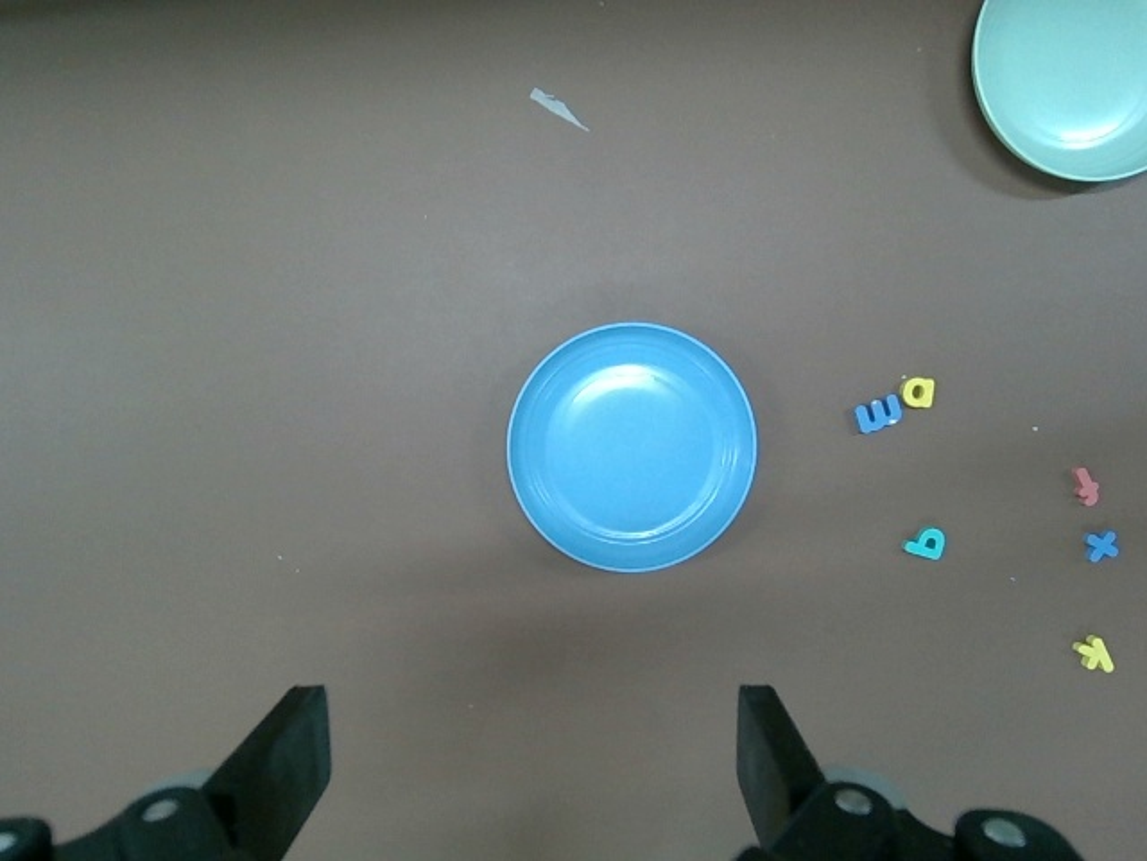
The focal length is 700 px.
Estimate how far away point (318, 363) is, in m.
0.56
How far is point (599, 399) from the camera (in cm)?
56.2
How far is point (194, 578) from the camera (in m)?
0.57
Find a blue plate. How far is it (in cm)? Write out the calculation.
Position in the image: (631, 440)
Opposite edges: (631, 323), (631, 571)
Apparent span = 571 - 323 = 248 px
True span ≈ 19.8 cm
Depth = focal length × true span / apparent span = 700 × 19.8 / 248 = 55.9 cm
